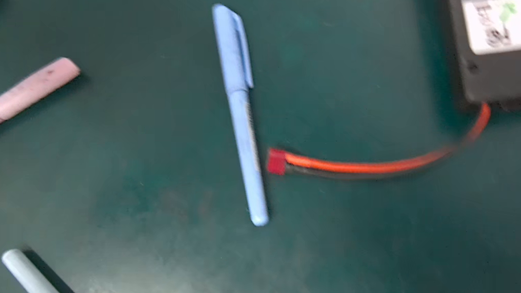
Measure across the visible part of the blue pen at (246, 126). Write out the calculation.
Physical size ≈ 13.7 cm
Edge pixels: (225, 6), (264, 225)
Size in pixels = √((264 - 225)² + (225 - 6)²) = 222 px
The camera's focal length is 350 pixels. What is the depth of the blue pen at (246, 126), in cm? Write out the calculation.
Distance from the camera = focal length × physical size / size in pixels = 350 × 13.7 / 222 = 21.6 cm
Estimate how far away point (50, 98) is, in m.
0.236
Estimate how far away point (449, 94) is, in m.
0.223
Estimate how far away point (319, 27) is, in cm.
23.5
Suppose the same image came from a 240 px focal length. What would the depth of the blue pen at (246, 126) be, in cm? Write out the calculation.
Distance from the camera = focal length × physical size / size in pixels = 240 × 13.7 / 222 = 14.8 cm
